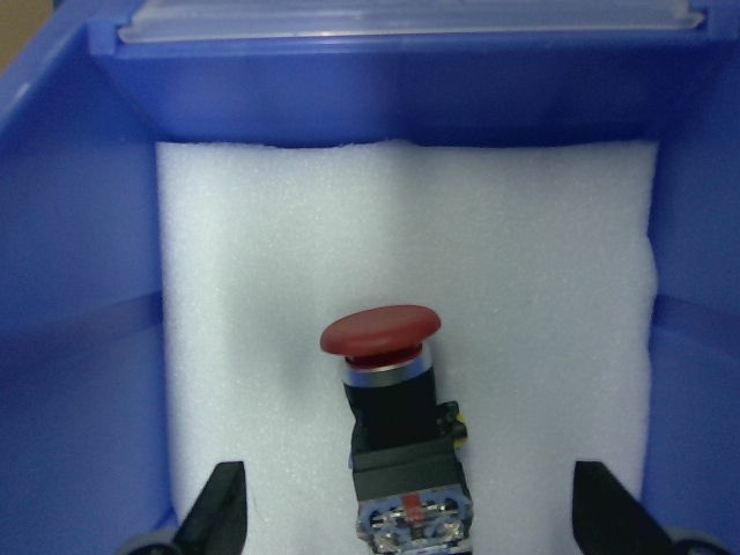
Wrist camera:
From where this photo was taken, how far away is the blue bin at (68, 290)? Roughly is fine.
Approx. 6 in.

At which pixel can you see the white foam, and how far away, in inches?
(290, 254), 7 in

